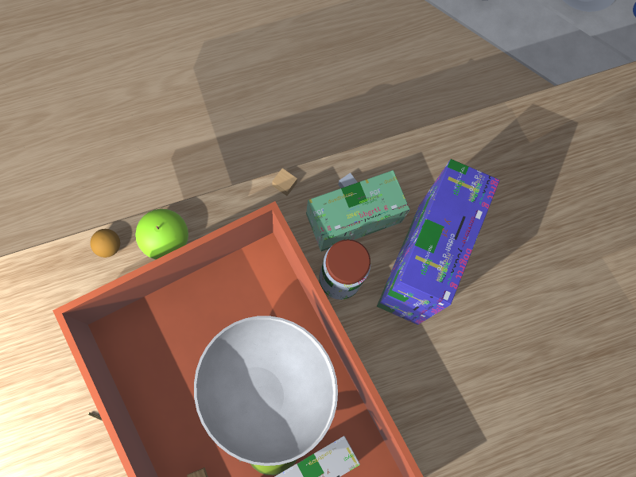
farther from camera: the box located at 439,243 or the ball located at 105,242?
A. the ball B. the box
A

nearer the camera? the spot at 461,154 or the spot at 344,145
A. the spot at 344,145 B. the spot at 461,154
B

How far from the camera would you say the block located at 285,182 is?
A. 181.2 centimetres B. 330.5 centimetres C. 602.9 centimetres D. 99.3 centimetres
D

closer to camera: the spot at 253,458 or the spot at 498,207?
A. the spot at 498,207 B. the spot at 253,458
B

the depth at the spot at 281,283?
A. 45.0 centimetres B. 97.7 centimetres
B

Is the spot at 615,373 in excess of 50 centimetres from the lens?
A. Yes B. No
A

